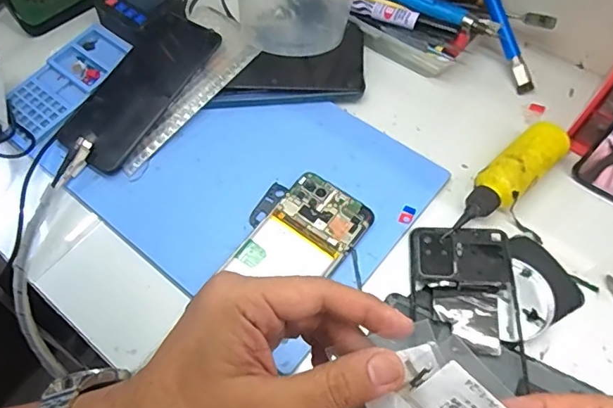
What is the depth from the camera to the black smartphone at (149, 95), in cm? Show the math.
Opposite edges: (201, 26), (89, 165)
True size across the line of sight: about 16.5 cm
Apparent size = sqrt((201 - 89)^2 + (165 - 26)^2) = 179 px
Focal length: about 510 px
Depth = focal length * true size / apparent size = 510 * 16.5 / 179 = 47.0 cm
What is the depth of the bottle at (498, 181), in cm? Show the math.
Opposite edges: (443, 241), (561, 128)
True size across the line of sight: about 13.1 cm
Apparent size = sqrt((561 - 443)^2 + (241 - 128)^2) = 163 px
Depth = focal length * true size / apparent size = 510 * 13.1 / 163 = 41.0 cm
